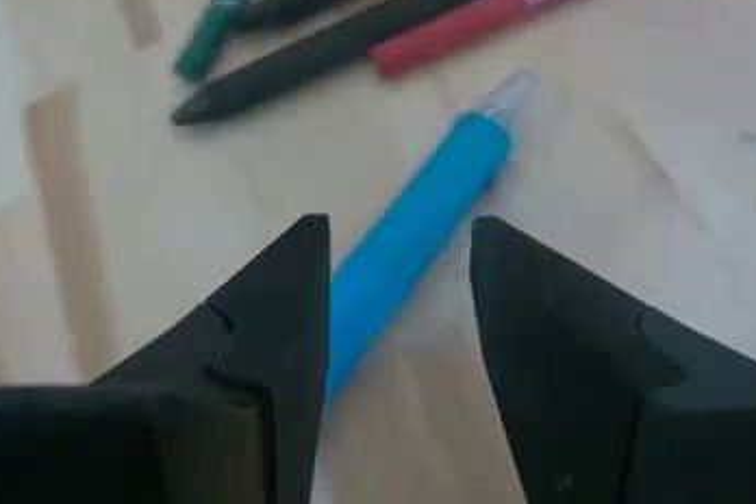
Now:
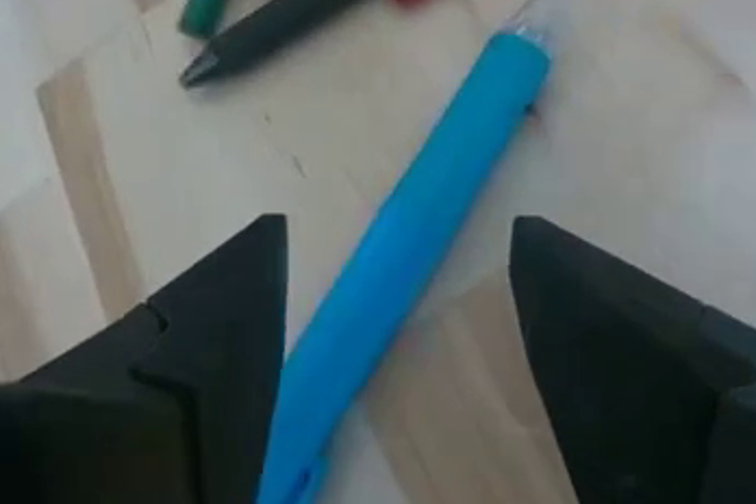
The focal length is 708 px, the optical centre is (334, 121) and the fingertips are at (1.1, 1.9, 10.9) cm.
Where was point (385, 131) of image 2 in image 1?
[357, 187]
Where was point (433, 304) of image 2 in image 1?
[385, 347]
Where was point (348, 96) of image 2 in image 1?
[326, 151]
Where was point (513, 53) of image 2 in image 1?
[481, 131]
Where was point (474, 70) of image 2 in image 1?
[445, 142]
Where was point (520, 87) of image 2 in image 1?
[484, 163]
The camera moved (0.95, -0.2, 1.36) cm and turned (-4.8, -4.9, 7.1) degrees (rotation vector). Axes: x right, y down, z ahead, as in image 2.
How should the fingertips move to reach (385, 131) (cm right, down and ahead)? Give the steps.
In image 1: (357, 187)
Lens distortion: small
Without the rotation = (357, 187) rotated by (4.8, 4.9, -7.1) degrees = (422, 121)
Disparity in x = 422 - 385 = 37 px
Pixels from centre = 422 - 334 = 88 px
Depth = (focal length · move right - pixels from centre · move ahead) / disparity = (708 · 0.95 - 88 · 1.36) / 37 = (672.6 - 119.68) / 37 = 552.92 / 37 = 14.9 cm
Right of the camera = (x - centre x) · depth / focal length = (385 - 334) · 14.9 / 708 = 1.1 cm
Down from the camera = (y - centre y) · depth / focal length = (131 - 121) · 14.9 / 708 = 0.2 cm
Offset = (right, down, depth) - fingertips = (1.1, 0.2, 14.9) - (1.1, 1.9, 10.9) = (0.0, -1.7, 4.0) cm
Would the fingertips close on that exact spot? no
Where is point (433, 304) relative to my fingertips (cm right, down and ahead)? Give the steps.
In image 1: (385, 347)
Lens distortion: small
Without the rotation = (385, 347) rotated by (4.8, 4.9, -7.1) degrees = (468, 274)
Disparity in x = 468 - 433 = 35 px
Pixels from centre = 468 - 334 = 134 px
Depth = (focal length · move right - pixels from centre · move ahead) / disparity = (708 · 0.95 - 134 · 1.36) / 35 = (672.6 - 182.24) / 35 = 490.36 / 35 = 14.0 cm
Right of the camera = (x - centre x) · depth / focal length = (433 - 334) · 14.0 / 708 = 2.0 cm
Down from the camera = (y - centre y) · depth / focal length = (304 - 121) · 14.0 / 708 = 3.6 cm
Offset = (right, down, depth) - fingertips = (2.0, 3.6, 14.0) - (1.1, 1.9, 10.9) = (0.9, 1.7, 3.1) cm
Would the fingertips close on that exact spot? no
